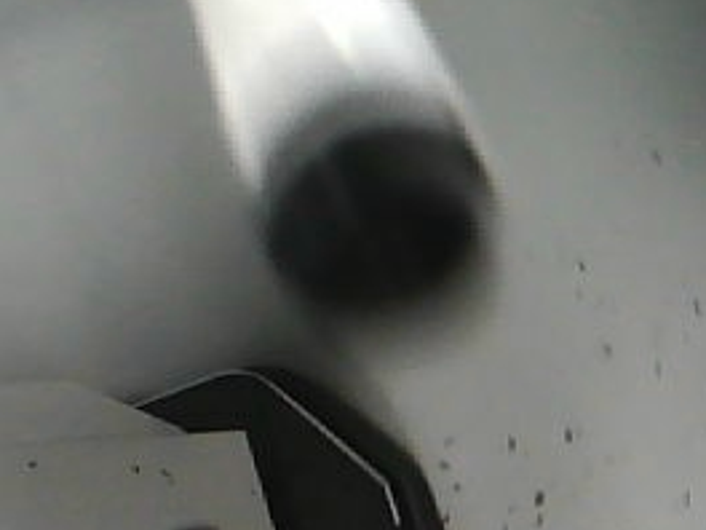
depth at the spot at <332, 287>: 8 cm.
the spot at <407, 188> depth from viewpoint: 8 cm.
depth to the spot at <619, 464>: 102 cm.
depth to the spot at <455, 477>: 105 cm.
distance between the spot at <223, 191> and the spot at <220, 212>: 2 cm.
